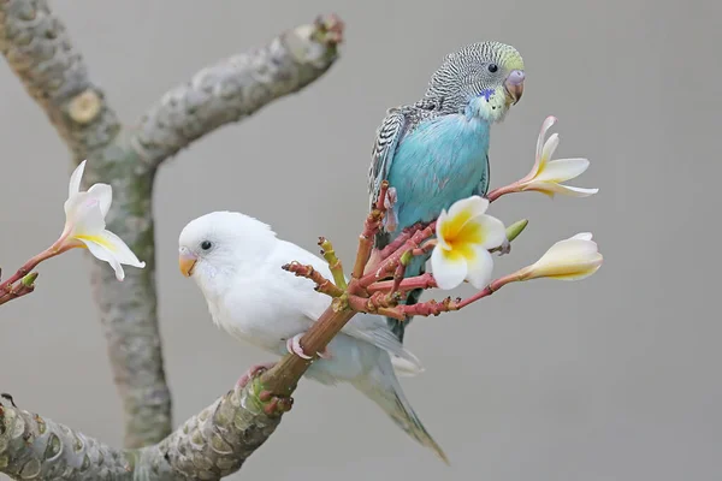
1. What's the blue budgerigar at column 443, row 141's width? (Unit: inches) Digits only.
2.0
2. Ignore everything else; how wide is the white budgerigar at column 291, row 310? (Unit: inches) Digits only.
2.0
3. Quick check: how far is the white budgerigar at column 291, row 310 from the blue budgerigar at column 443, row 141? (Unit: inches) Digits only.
5.2
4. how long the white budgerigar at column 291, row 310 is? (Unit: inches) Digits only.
6.9
